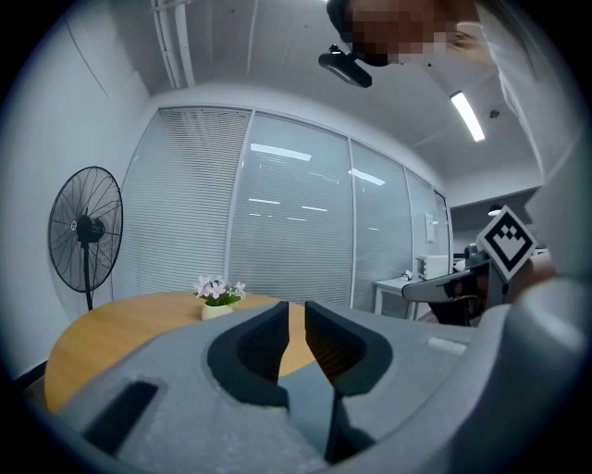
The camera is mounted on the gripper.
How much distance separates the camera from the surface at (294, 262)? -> Approximately 1089 mm.
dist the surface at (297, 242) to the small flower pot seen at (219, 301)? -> Approximately 743 mm.
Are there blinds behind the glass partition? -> Yes, there are horizontal blinds behind the glass.
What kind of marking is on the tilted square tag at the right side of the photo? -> It has a black-and-white blocky pattern, like a fiducial marker.
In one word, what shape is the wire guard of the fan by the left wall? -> Round
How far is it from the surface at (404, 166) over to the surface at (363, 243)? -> Approximately 1634 mm.
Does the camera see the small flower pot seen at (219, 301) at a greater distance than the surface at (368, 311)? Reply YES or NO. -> NO.
